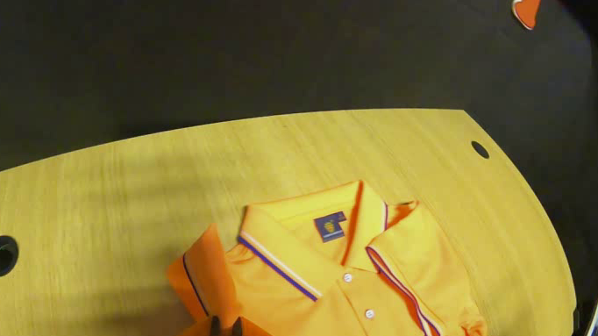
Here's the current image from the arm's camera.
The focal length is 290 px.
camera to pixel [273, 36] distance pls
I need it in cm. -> Around 28.1 cm.
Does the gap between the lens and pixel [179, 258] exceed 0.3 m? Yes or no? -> no
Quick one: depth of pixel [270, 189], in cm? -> 29.2 cm or so.
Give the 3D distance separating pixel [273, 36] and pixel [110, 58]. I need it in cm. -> 17.2 cm or so.
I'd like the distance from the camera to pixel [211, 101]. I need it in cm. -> Close to 32.4 cm.
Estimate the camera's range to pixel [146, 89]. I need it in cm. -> 26.5 cm from the camera.
